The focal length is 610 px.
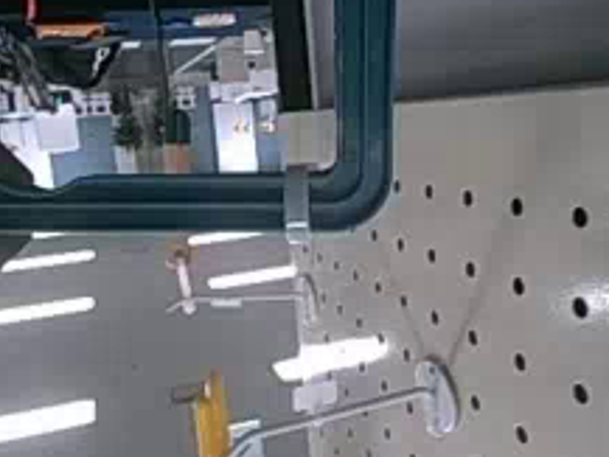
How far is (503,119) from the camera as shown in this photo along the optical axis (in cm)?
21.5

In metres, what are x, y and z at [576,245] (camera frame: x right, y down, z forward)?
(0.084, 0.005, 0.191)

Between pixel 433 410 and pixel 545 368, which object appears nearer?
pixel 545 368

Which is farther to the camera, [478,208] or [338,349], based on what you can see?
[338,349]

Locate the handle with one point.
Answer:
(363,40)

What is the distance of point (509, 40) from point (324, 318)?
0.778 ft

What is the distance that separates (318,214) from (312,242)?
0.32 metres

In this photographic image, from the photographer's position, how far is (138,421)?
323.3 cm

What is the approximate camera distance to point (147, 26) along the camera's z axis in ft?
5.34

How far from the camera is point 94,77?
2.52m

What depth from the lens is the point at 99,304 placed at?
13.218ft

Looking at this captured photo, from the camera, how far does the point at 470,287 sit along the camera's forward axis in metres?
0.25

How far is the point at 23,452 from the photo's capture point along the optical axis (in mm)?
3067

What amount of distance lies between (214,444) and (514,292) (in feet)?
0.89

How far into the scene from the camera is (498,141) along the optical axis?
220mm

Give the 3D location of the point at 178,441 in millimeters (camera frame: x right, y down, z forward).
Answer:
(-653, 1100, 3135)

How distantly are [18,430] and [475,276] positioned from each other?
350.5cm

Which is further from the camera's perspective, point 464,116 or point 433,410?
point 433,410
